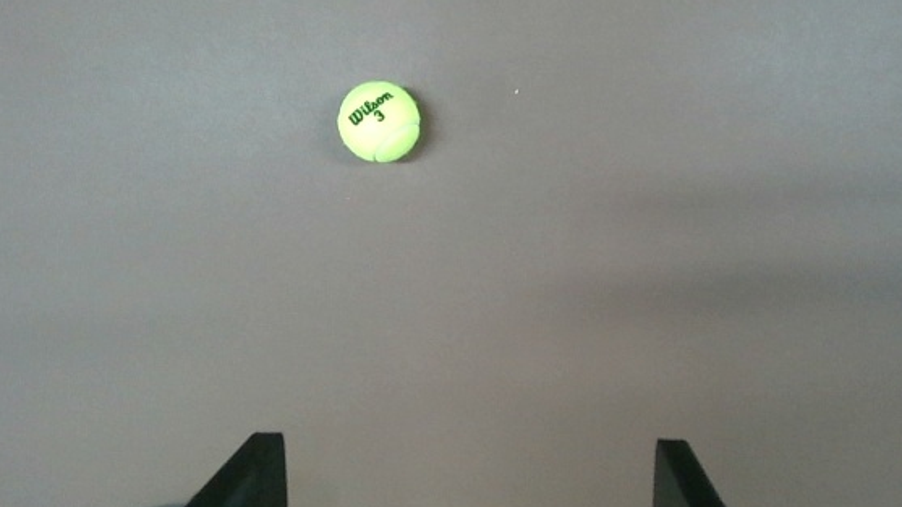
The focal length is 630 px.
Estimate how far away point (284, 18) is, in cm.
55.6
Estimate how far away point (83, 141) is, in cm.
57.0
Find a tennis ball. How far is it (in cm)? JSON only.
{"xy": [378, 120], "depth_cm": 51.6}
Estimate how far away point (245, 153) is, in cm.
57.4
